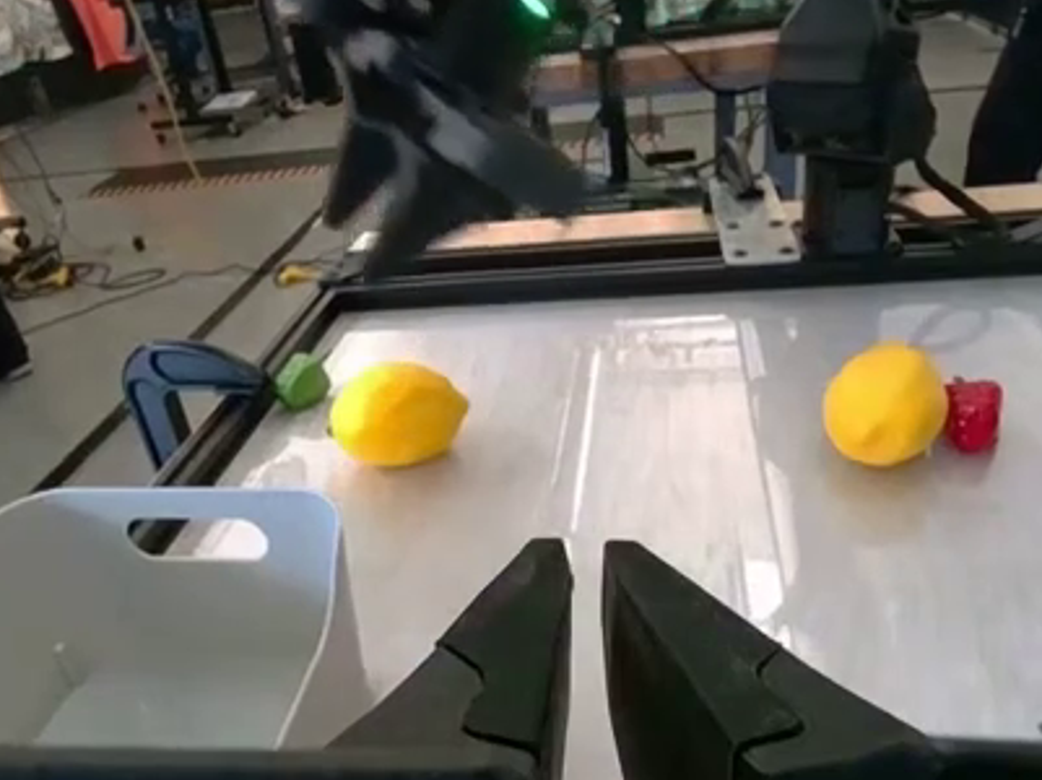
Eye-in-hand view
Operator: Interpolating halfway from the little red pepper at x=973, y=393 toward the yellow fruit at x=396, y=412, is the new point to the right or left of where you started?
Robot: left
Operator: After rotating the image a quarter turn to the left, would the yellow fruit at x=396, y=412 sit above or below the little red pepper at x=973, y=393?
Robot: below
